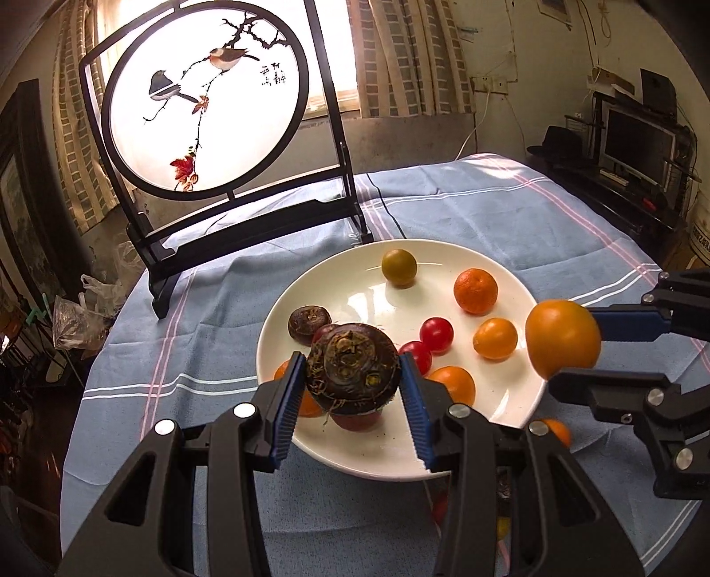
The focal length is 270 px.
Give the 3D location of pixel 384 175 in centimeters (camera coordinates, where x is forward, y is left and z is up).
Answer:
(57.4, -7.5, 26.3)

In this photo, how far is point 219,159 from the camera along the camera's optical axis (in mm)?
311

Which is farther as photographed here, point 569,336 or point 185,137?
point 185,137

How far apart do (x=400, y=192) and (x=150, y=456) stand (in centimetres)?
52.9

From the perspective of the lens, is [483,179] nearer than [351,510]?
No

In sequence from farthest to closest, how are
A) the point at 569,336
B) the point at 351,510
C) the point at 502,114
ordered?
the point at 502,114 > the point at 351,510 > the point at 569,336

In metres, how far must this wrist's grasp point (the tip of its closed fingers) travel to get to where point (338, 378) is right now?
0.028

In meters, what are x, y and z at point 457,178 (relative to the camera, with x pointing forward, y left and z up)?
(0.519, -0.228, 0.243)

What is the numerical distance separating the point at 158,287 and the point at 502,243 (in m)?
0.527

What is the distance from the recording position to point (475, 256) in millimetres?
274

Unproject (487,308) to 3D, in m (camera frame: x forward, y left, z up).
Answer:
(0.235, -0.129, -0.016)

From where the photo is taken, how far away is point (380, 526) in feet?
0.438

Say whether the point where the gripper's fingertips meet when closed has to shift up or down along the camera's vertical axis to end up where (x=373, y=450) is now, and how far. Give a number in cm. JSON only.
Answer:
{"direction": "down", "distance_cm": 7.8}

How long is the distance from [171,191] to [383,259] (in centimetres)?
30.8

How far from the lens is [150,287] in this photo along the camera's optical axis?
34.3cm

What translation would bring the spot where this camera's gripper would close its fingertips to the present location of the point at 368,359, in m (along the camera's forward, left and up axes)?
(-0.024, -0.007, 0.008)

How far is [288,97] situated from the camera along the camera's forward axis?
29.0 cm

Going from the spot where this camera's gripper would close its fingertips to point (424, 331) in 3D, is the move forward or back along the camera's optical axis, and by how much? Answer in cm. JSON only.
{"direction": "forward", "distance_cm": 9.0}

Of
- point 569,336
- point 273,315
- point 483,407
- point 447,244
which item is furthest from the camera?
point 447,244

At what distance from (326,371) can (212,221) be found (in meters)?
0.565

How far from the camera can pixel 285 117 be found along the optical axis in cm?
30.6

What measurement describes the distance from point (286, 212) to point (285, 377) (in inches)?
13.21

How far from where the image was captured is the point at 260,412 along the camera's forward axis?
7.7 cm

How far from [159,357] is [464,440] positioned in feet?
1.165

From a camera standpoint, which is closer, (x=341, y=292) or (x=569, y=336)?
(x=569, y=336)

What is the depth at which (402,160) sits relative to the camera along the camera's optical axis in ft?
3.365

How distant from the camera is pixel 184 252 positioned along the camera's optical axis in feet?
1.252
